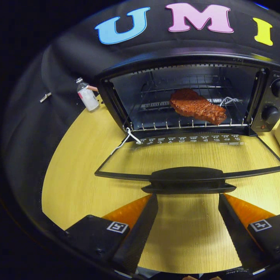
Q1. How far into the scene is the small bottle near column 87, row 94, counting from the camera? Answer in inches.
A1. Around 18.0 in.

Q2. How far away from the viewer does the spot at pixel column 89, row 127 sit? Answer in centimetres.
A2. Its depth is about 43.7 cm.

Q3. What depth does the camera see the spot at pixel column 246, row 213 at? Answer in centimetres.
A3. Around 6.0 cm.

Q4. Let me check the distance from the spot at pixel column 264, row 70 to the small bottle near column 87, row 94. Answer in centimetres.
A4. That's roughly 54.0 cm.

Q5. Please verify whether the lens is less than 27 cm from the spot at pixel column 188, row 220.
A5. Yes.

